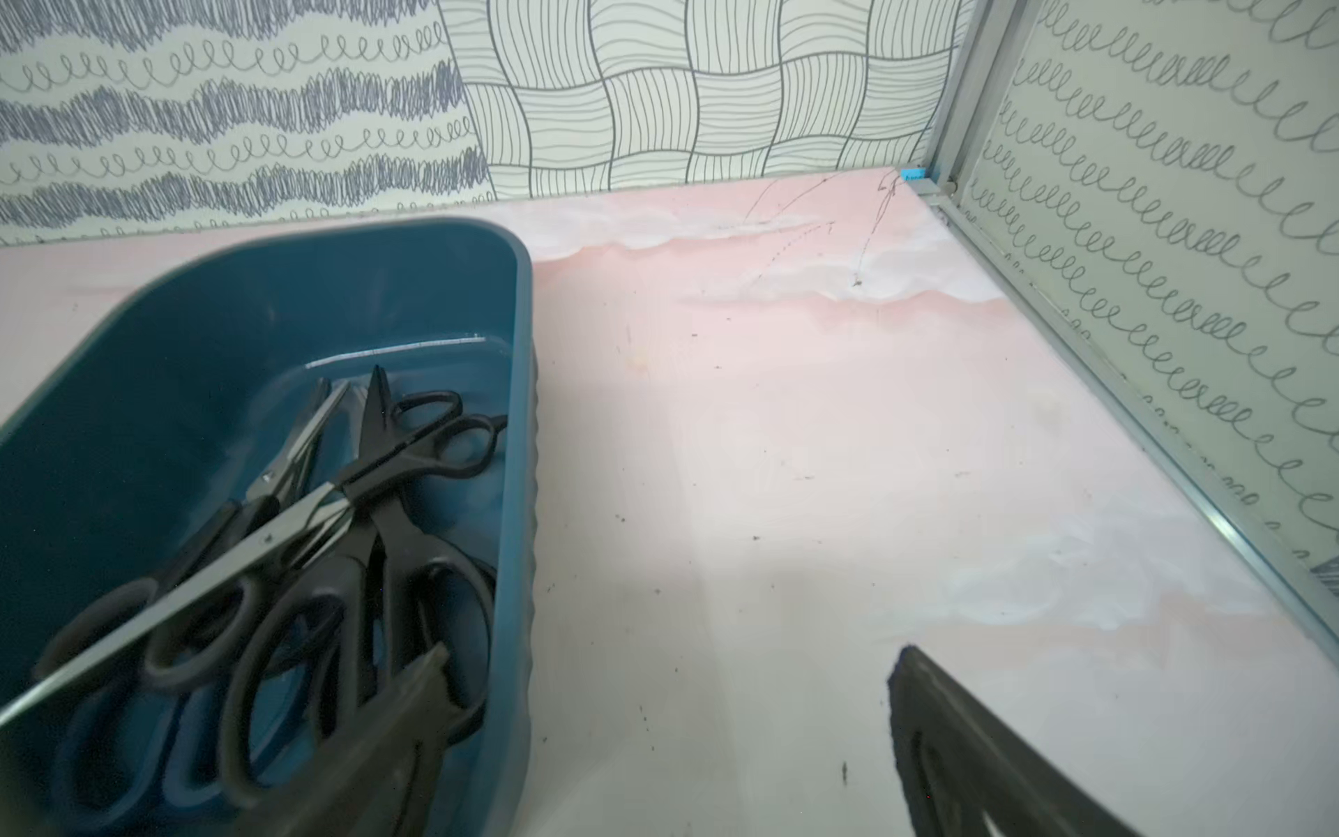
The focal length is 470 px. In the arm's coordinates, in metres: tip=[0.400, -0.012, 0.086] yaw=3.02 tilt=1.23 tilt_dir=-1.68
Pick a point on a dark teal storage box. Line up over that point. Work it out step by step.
Dark teal storage box: at (216, 327)
Going straight down, the gripper lands at: (672, 753)
Offset right in the image ≈ -0.214 m
Offset up in the image ≈ 0.149 m
Image right, in the arm's axes = (cos(yaw), sin(yaw)) = (cos(3.02), sin(3.02)) = (-0.993, 0.121)
Image up, in the arm's axes = (-sin(yaw), cos(yaw)) = (-0.121, -0.993)
Move = offset right × image right + offset up × image up = -0.214 × (-0.993, 0.121) + 0.149 × (-0.121, -0.993) = (0.194, -0.174) m
New position = tip + move = (0.400, -0.012) + (0.194, -0.174) = (0.594, -0.186) m
Length of the move = √(0.194² + (-0.174)²) = 0.261 m
Lined up already (within 0.02 m)? 0.261 ≥ 0.02, so no
